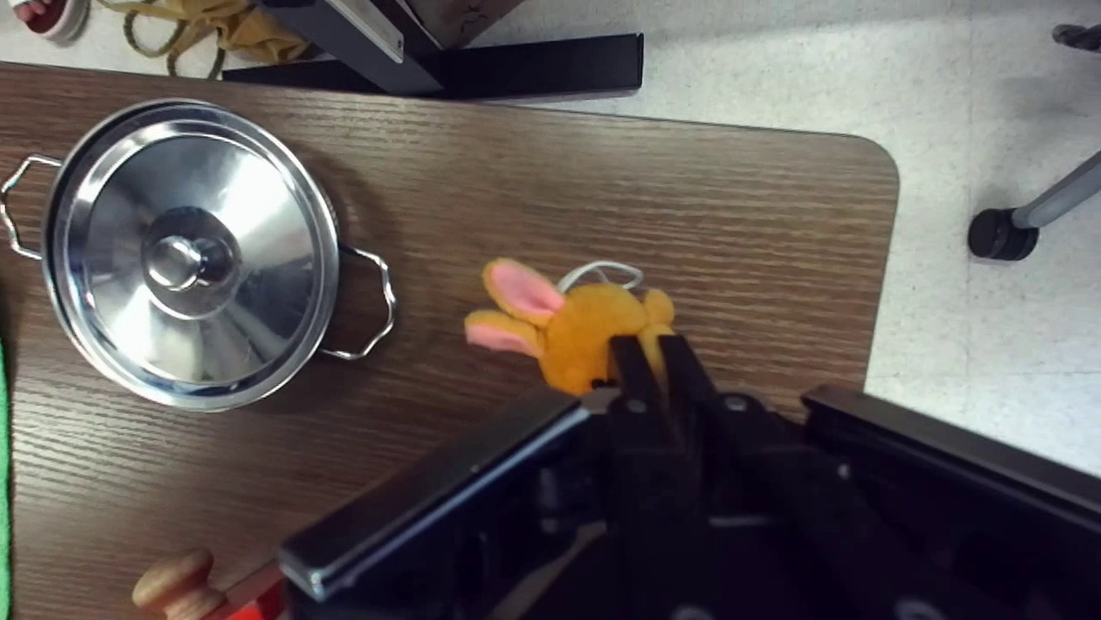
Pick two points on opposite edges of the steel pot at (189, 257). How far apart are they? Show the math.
Physical size ≈ 10.4 cm
Edges: (110, 117), (282, 385)
Apparent size = √((282 - 110)² + (385 - 117)²) = 318 px
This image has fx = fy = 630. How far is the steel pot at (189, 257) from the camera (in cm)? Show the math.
Depth = focal length × physical size / apparent size = 630 × 10.4 / 318 = 20.6 cm
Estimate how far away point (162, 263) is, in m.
0.203
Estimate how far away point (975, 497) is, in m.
0.101
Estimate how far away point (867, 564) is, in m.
0.078
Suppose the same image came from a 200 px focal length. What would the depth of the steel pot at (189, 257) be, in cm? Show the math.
Depth = focal length × physical size / apparent size = 200 × 10.4 / 318 = 6.5 cm
